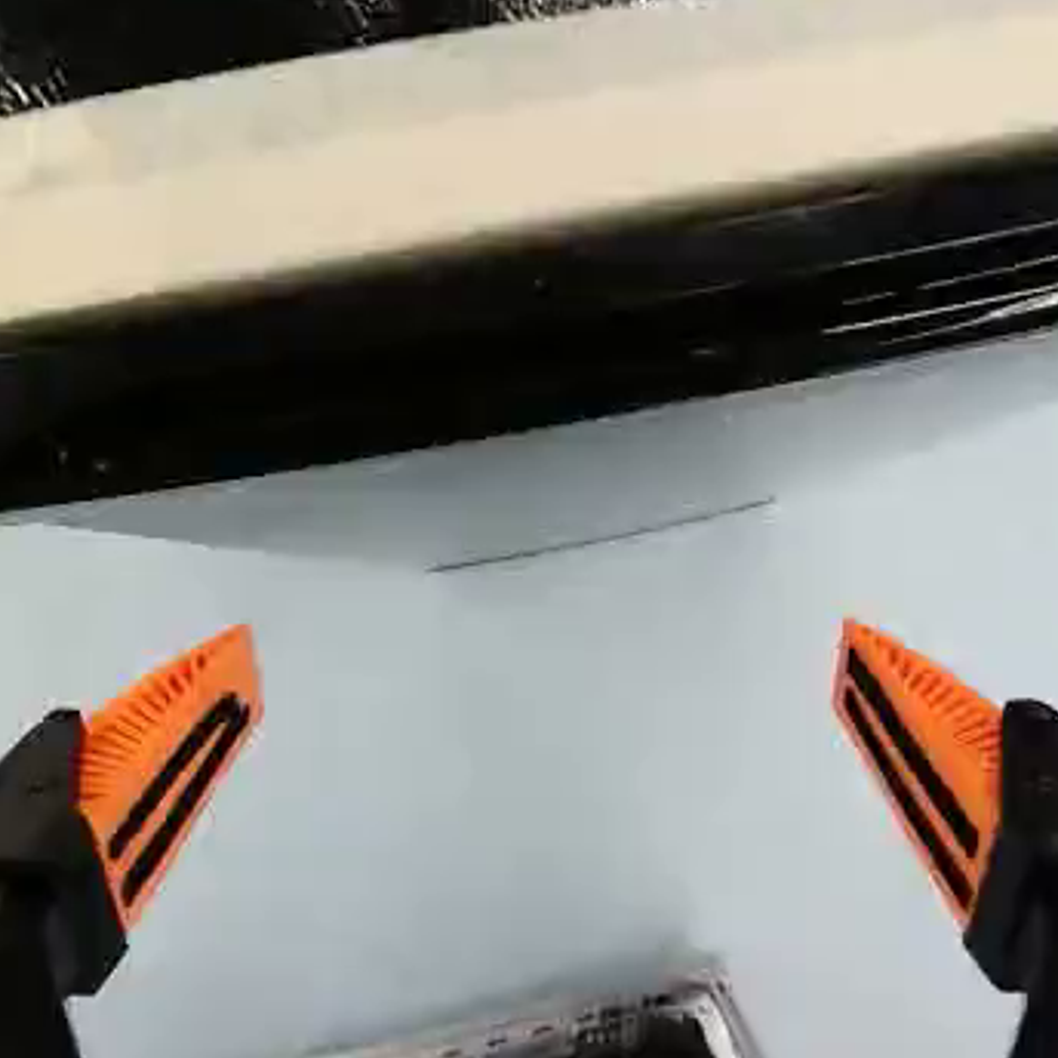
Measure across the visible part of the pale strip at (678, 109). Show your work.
Actual size ~ 5.0 cm
Endpoints: (661, 5), (696, 211)
Size in pixels = sqrt((696 - 661)**2 + (211 - 5)**2) = 209 px
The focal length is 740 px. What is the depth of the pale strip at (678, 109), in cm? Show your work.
Depth = focal length * actual size / size in pixels = 740 * 5.0 / 209 = 17.7 cm
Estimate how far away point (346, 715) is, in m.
0.911
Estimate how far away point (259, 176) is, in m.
0.165
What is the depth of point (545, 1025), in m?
0.814
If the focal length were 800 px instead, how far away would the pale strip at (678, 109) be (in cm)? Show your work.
Depth = focal length * actual size / size in pixels = 800 * 5.0 / 209 = 19.1 cm
